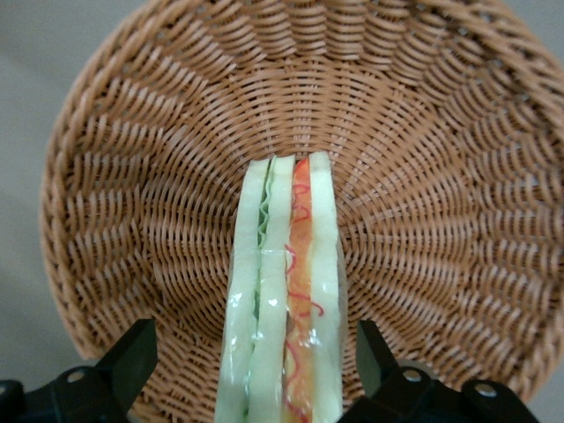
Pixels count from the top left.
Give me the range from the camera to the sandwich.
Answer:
Roughly 5.8 inches.
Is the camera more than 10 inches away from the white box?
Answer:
I can't tell, because I don't see any white box.
